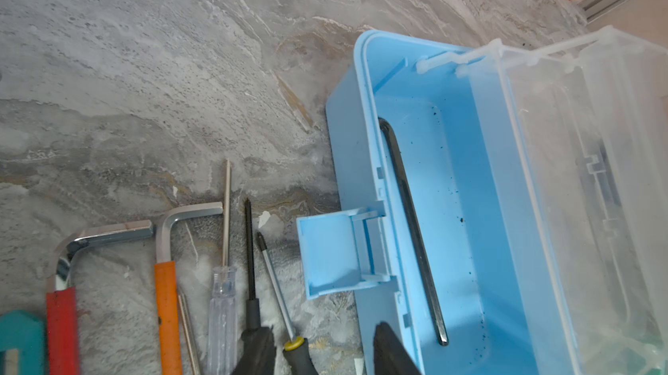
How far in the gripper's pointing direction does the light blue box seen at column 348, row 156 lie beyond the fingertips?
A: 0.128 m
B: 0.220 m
A
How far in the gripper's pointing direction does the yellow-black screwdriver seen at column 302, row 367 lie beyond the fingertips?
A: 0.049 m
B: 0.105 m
A
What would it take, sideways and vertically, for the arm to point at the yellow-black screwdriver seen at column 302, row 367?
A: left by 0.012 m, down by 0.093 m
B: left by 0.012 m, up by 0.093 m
A
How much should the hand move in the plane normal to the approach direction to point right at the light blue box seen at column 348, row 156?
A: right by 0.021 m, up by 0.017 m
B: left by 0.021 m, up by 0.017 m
A
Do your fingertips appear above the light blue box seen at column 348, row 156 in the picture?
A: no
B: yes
A
